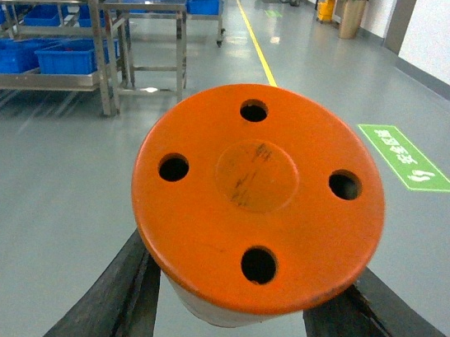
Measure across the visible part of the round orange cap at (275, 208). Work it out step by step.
True size: about 4.9 cm
Edge pixels: (144, 143), (371, 256)
Size in the image = sqrt((371 - 144)^2 + (256 - 143)^2) = 254 px
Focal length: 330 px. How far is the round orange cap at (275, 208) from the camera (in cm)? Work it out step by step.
Depth = focal length * true size / size in the image = 330 * 4.9 / 254 = 6.4 cm
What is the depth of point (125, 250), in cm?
7.6
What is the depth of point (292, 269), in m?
0.063
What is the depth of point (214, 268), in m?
0.064
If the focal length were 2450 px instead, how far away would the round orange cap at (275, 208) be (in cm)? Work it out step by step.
Depth = focal length * true size / size in the image = 2450 * 4.9 / 254 = 47.3 cm
